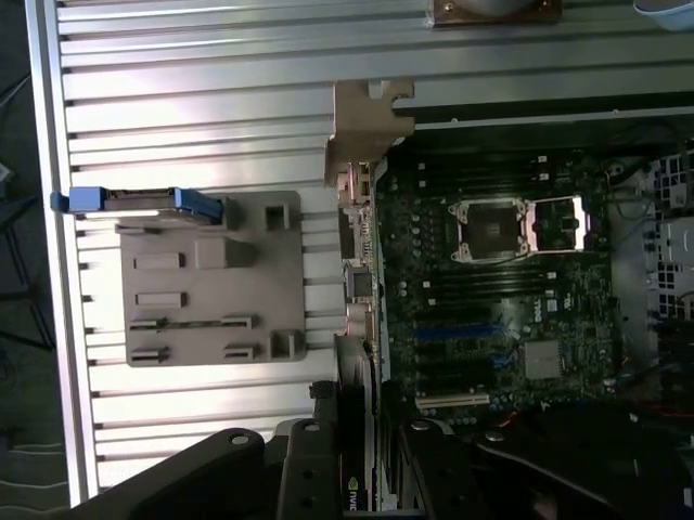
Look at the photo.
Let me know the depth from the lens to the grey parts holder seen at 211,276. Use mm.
517 millimetres
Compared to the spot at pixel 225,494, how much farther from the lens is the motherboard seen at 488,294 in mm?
415 millimetres
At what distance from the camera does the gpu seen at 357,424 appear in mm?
137 millimetres
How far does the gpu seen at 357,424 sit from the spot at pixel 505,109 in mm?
314 millimetres
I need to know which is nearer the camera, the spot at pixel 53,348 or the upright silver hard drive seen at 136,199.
the upright silver hard drive seen at 136,199
